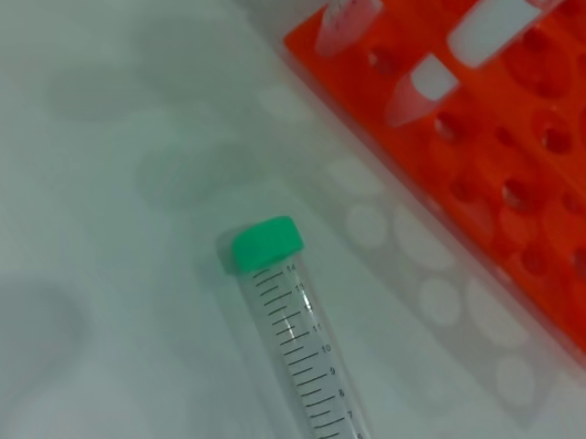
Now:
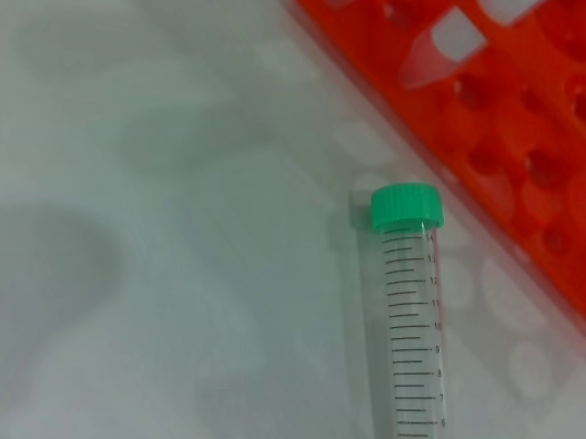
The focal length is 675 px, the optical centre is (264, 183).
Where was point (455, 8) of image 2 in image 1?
[430, 54]
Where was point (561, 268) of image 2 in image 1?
[539, 286]
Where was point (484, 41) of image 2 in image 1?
[457, 82]
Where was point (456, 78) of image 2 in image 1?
[436, 116]
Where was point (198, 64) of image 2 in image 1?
[205, 109]
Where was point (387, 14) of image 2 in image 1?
[372, 62]
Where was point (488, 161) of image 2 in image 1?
[469, 190]
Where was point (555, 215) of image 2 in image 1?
[532, 238]
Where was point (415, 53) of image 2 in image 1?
[398, 95]
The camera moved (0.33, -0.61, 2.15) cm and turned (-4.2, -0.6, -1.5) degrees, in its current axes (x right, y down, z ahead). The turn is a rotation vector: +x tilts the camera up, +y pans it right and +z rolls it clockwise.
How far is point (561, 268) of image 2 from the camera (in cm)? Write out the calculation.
Match in image 1: (539, 286)
Lens distortion: small
Without the rotation = (539, 286) rotated by (4.2, 0.6, 1.5) degrees = (543, 243)
Parallax in y = 243 - 268 = -25 px
Pixels from centre = 243 - 183 = 60 px
Depth = (focal length * move down - pixels from centre * move ahead) / parallax = (675 * (-0.61) - 60 * 2.15) / (-25) = (-411.75 - 129) / (-25) = -540.75 / (-25) = 21.6 cm
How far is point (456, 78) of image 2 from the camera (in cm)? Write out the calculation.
Match in image 1: (436, 116)
Lens distortion: small
Without the rotation = (436, 116) rotated by (4.2, 0.6, 1.5) degrees = (448, 70)
Parallax in x = 448 - 456 = -8 px, too small to triangulate
Depth: about 23.0 cm
